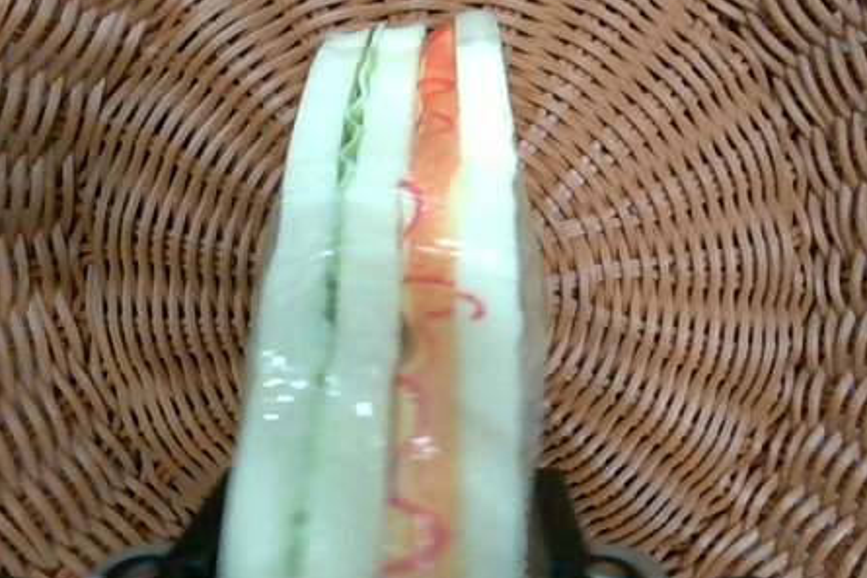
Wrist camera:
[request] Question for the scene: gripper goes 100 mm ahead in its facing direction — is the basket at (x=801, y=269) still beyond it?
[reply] No.
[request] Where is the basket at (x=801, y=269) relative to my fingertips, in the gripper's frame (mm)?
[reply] right: 115 / up: 39 / forward: 66
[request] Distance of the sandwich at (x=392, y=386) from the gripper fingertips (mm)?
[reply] 49
